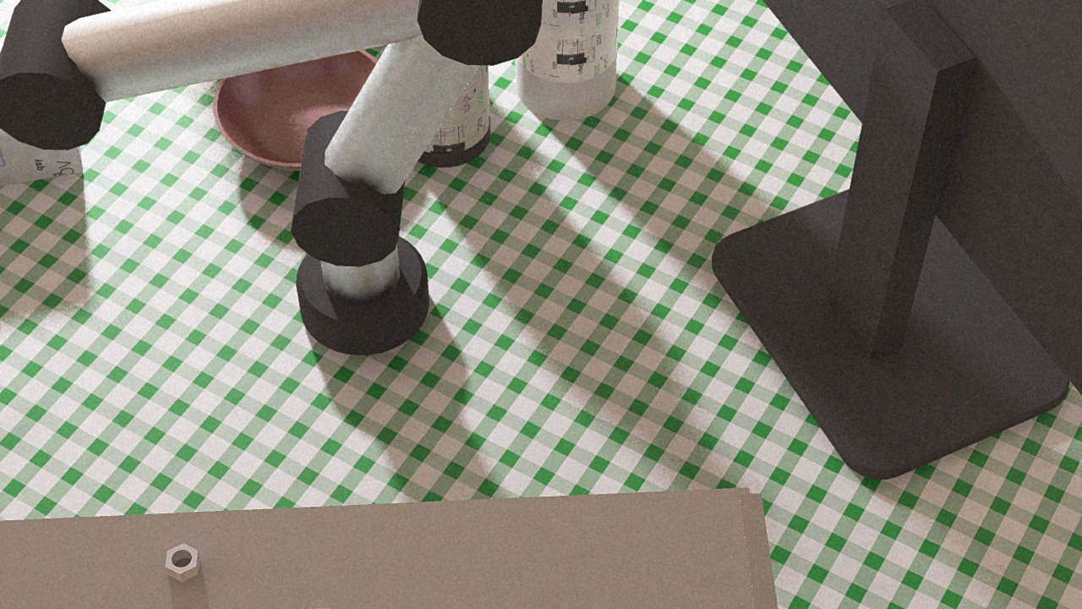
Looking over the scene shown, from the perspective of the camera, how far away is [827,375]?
1234mm

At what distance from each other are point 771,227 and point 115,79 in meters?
0.472

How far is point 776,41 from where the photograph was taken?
144.1 centimetres

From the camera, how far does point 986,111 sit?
1048 millimetres

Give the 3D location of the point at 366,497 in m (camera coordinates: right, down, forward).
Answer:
(-0.111, 0.123, 1.187)

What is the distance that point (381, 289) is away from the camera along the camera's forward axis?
1233 mm

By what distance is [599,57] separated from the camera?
1350 mm

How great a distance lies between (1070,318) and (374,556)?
461mm

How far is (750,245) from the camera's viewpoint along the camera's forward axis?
1.302 m

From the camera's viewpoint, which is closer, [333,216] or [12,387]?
[333,216]

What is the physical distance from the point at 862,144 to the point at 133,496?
51.0 centimetres

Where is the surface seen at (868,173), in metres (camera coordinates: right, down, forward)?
(0.202, -0.081, 1.149)

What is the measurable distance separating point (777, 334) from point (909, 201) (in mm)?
172

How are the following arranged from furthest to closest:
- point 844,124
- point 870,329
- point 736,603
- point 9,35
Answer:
point 844,124 > point 870,329 > point 9,35 > point 736,603

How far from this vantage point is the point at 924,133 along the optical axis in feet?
3.505

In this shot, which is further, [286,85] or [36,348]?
[286,85]

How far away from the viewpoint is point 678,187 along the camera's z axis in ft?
4.427
